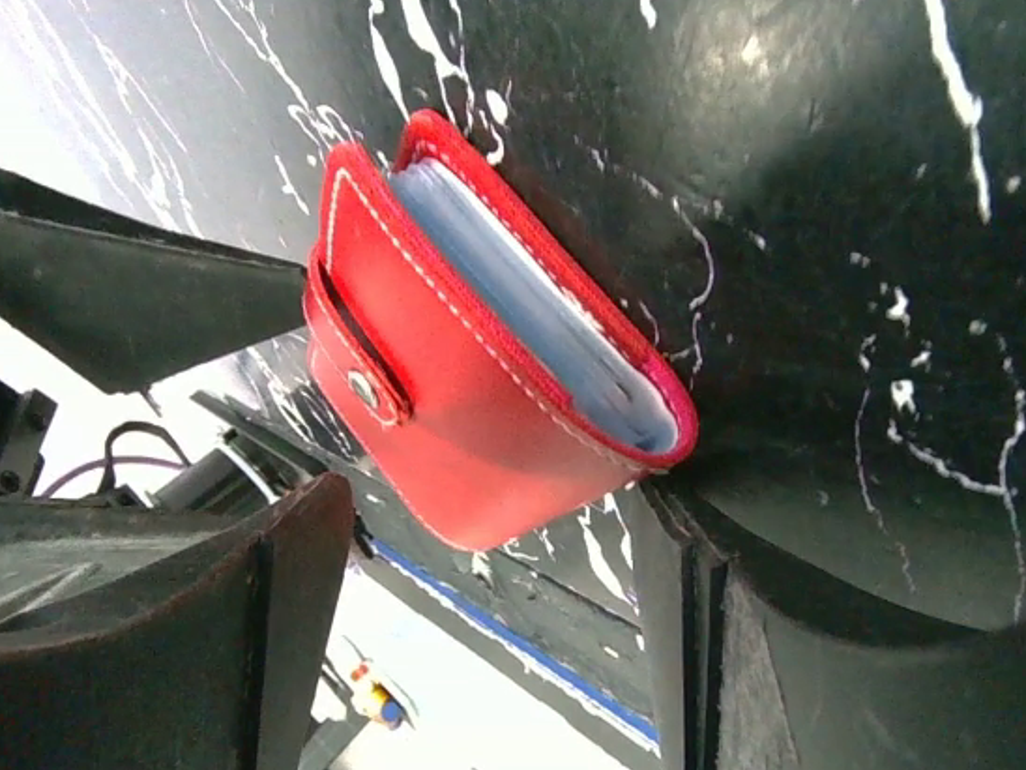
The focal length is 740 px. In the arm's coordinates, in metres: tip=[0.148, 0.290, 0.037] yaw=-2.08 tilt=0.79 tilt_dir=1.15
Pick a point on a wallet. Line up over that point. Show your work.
Wallet: pixel (483, 371)
Where the gripper would land: (497, 478)
Error right in the image: about -0.004 m
Error up in the image: about 0.031 m
Image right, in the arm's axes = (cos(yaw), sin(yaw)) = (cos(-2.08), sin(-2.08)) = (-0.487, -0.873)
Image up, in the arm's axes = (-sin(yaw), cos(yaw)) = (0.873, -0.487)
Move = error right * image right + error up * image up = -0.004 * (-0.487, -0.873) + 0.031 * (0.873, -0.487) = (0.029, -0.012) m
New position = tip + move = (0.148, 0.290) + (0.029, -0.012) = (0.177, 0.278) m
Length of the move = sqrt(0.029^2 + (-0.012)^2) = 0.031 m
Lined up before the move (within 0.02 m)? 0.031 >= 0.02, so no
